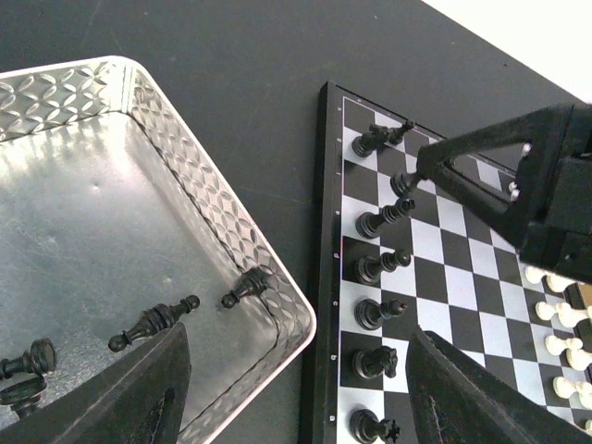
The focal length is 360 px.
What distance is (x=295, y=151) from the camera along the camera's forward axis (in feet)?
0.907

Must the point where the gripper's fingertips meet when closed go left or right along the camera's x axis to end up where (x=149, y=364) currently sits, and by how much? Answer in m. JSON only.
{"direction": "left", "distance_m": 0.032}

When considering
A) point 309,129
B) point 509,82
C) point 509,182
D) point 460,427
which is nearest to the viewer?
point 460,427

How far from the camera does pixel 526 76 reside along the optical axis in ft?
1.818

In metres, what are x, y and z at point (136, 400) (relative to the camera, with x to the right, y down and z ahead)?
(-0.032, 0.035, 0.071)

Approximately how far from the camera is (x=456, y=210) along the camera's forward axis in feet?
1.034

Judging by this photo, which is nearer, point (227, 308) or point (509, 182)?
point (227, 308)

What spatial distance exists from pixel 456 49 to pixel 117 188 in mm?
464

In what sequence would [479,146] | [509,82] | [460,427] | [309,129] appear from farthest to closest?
[509,82] → [309,129] → [479,146] → [460,427]

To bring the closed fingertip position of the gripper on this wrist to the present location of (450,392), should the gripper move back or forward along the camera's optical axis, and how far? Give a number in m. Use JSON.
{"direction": "back", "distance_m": 0.022}

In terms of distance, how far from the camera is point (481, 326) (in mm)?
276

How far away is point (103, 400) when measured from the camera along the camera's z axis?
61 mm

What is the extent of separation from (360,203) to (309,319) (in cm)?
11.3

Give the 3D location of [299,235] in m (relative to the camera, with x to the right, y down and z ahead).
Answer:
(0.001, 0.008, 0.249)

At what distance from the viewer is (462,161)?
0.350 meters

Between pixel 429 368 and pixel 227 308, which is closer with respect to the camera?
pixel 429 368

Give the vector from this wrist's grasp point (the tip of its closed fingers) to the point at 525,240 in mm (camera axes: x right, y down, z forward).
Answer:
(96, -26, 57)

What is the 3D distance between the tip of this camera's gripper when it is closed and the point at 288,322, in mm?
106

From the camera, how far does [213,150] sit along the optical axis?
244 mm

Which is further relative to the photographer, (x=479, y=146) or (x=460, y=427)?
(x=479, y=146)

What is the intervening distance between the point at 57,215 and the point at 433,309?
242mm

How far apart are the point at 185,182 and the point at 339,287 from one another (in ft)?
0.372

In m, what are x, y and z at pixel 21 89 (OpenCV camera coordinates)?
(-0.124, -0.061, 0.161)

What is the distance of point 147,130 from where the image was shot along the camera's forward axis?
8.46 inches

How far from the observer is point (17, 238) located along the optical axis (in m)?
0.171

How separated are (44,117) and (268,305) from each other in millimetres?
155

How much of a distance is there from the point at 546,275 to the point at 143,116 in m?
0.361
